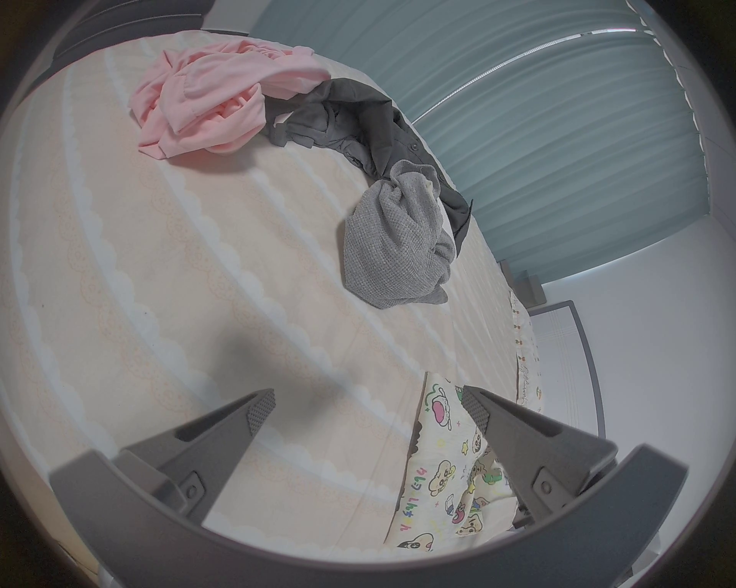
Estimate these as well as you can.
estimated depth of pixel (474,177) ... 1123mm
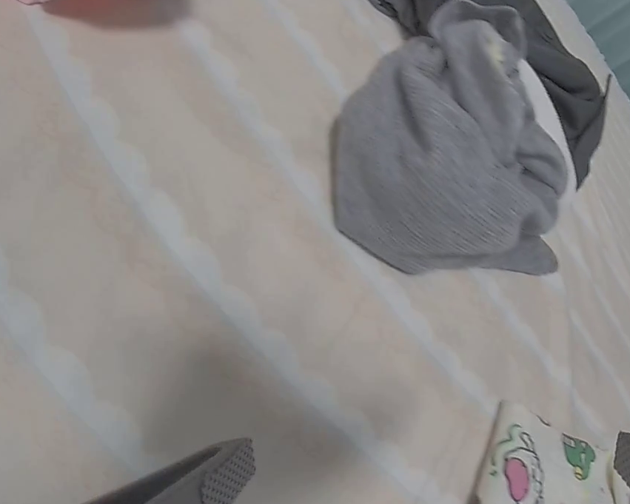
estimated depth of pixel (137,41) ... 205mm
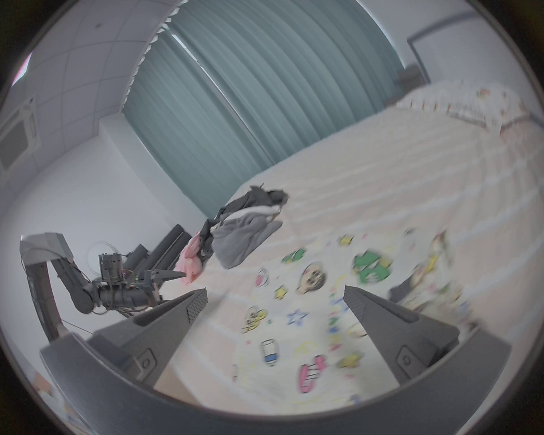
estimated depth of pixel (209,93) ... 1224mm
